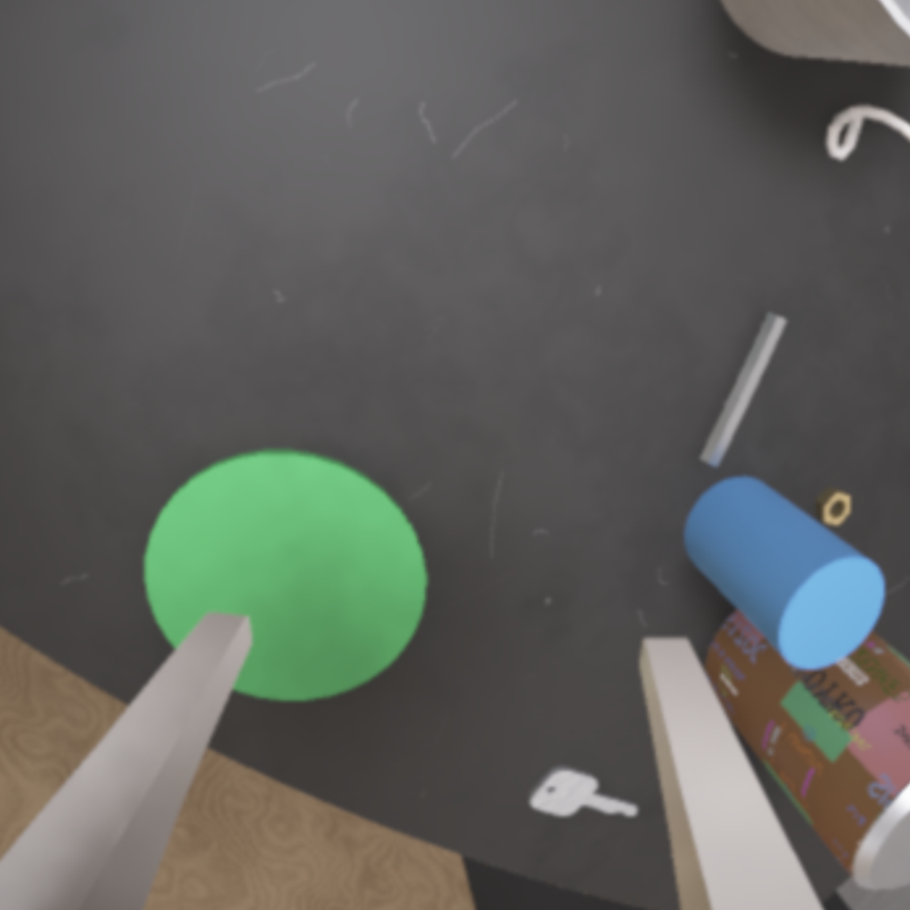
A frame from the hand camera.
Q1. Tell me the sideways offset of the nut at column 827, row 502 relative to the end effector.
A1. Right by 13.5 cm.

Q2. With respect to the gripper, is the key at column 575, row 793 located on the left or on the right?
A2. Right.

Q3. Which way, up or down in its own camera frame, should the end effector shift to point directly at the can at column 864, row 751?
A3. Down.

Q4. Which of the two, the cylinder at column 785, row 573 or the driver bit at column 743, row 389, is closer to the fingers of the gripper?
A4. The cylinder.

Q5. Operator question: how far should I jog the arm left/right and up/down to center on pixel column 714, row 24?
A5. Right by 7.8 cm, up by 12.0 cm.

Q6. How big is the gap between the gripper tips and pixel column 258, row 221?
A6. 14.6 cm.

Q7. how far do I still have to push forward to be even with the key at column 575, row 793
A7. 12.7 cm.

